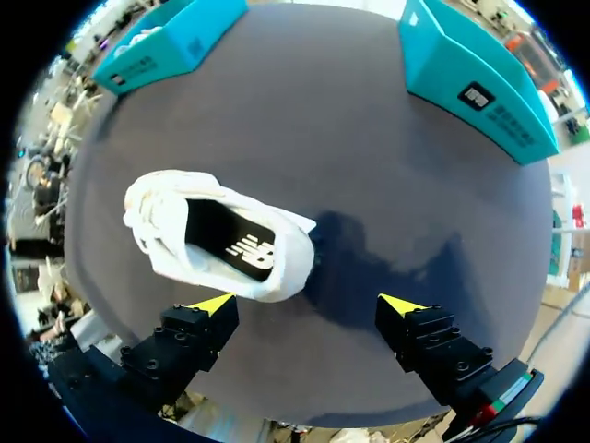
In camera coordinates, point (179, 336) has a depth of 6 cm.
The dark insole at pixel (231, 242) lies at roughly 20 cm from the camera.
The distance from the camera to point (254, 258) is 20 cm.
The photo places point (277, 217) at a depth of 15 cm.
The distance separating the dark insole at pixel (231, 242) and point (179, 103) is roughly 29 cm.
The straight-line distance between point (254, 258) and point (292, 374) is 20 cm.
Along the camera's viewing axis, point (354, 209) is 24 cm out.
